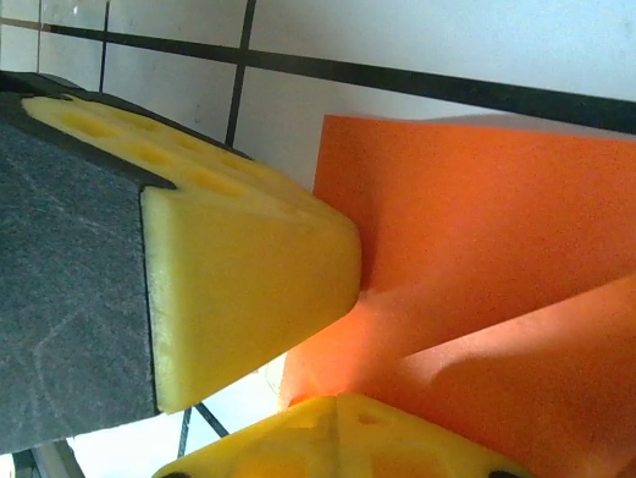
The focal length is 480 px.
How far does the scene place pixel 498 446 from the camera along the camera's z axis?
7.4 centimetres

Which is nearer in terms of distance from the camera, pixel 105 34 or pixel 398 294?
pixel 398 294

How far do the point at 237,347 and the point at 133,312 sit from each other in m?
0.02

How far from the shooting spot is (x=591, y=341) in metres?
0.06

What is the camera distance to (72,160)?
0.06m

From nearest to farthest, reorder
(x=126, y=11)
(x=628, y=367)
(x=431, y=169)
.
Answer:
(x=628, y=367) < (x=431, y=169) < (x=126, y=11)

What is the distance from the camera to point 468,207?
77 millimetres

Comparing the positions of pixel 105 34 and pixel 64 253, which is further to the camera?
pixel 105 34

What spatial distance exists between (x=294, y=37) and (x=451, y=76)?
0.141 feet

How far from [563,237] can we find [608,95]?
0.02 metres

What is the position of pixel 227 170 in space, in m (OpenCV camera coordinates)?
(-0.017, -0.013, 0.090)

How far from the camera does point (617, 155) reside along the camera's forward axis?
6.1 cm

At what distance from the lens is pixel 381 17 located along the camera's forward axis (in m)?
0.09

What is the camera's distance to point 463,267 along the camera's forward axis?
0.254 ft

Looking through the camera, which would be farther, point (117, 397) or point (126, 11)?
point (126, 11)

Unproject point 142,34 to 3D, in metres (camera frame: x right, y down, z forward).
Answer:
(-0.060, -0.069, 0.165)

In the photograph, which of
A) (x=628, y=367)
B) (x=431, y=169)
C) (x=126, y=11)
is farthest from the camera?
(x=126, y=11)

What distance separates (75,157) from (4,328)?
0.03 m

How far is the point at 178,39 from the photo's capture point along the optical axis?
146 mm

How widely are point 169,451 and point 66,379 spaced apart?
102 millimetres

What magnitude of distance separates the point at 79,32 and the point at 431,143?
193mm

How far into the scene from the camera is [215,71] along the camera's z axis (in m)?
0.13

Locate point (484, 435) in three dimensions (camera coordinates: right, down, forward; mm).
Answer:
(26, 31, 75)
